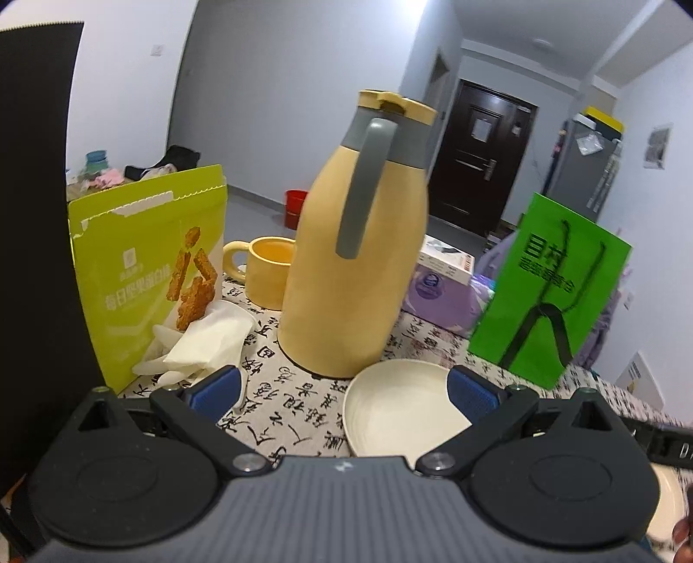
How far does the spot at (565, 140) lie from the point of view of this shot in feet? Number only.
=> 7.0
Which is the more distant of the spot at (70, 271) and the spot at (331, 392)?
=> spot at (331, 392)
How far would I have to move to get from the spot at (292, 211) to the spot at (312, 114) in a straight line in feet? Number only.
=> 3.0
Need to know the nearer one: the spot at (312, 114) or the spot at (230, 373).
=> spot at (230, 373)
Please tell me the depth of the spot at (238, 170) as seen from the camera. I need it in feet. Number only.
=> 10.2
